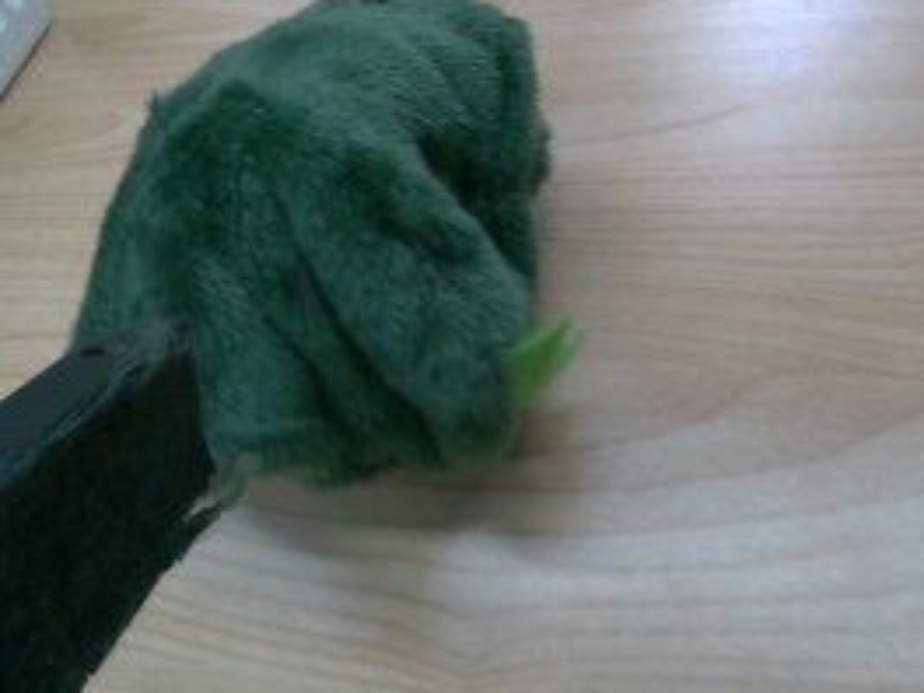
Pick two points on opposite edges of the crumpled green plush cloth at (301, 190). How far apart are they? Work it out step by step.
Real size ≈ 10.4 cm
Edges: (271, 27), (355, 481)
Size in pixels = √((355 − 271)² + (481 − 27)²) = 462 px
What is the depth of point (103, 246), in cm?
15.5
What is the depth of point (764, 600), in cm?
16.5
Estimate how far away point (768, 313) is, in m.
0.202
